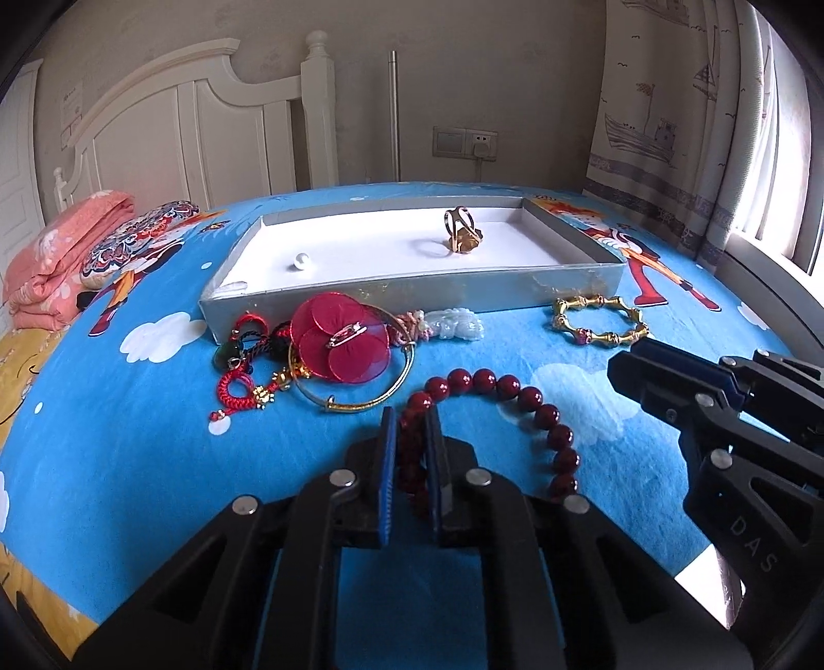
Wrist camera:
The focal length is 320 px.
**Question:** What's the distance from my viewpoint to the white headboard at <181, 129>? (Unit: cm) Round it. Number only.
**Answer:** 63

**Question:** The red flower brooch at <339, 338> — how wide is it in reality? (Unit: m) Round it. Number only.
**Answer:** 0.05

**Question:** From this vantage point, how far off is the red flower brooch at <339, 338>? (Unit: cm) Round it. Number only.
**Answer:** 14

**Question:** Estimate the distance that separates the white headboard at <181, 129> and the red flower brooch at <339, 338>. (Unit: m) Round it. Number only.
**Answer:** 1.07

